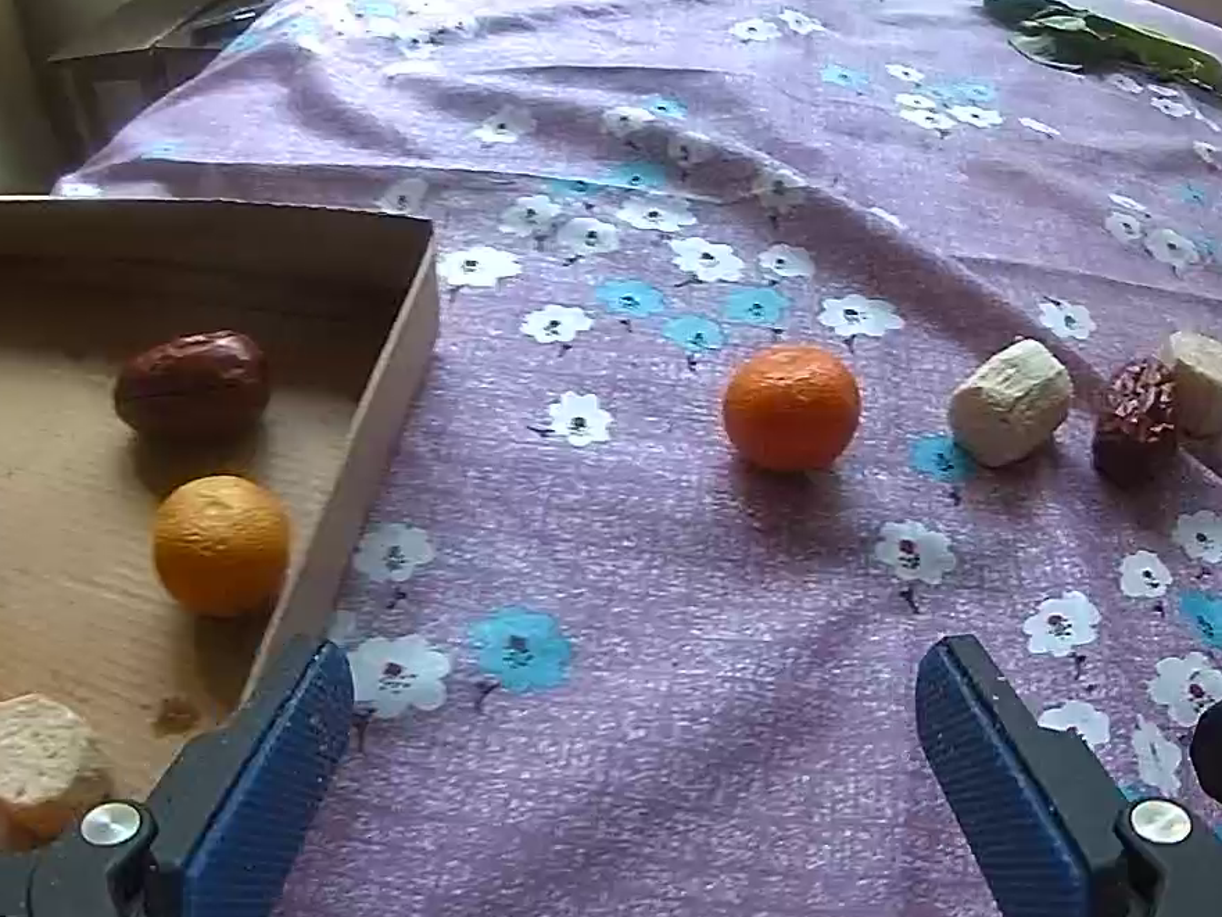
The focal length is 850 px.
Please work out how wide the orange near (788, 401) is.
(A) 6 cm (B) 4 cm
B
How much distance separates the camera from the white chunk near (1011, 401)?
(A) 44 cm (B) 6 cm (C) 22 cm (D) 11 cm
C
Which is closer: the cardboard tray near (17, 308), the orange near (788, 401)?
(A) the cardboard tray (B) the orange
B
